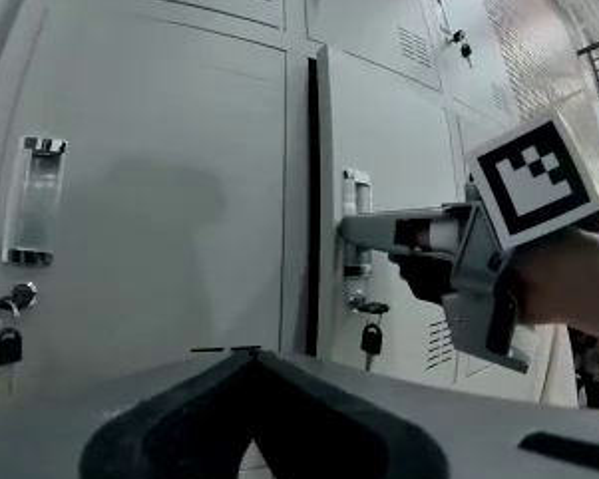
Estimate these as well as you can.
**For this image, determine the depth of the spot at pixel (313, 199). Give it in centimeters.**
30.9 cm.

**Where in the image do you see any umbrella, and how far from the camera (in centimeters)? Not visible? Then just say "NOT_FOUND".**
NOT_FOUND

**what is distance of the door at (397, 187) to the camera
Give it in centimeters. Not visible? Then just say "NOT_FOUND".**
37.1 cm.

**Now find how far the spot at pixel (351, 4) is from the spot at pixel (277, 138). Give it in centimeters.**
26.9 cm.

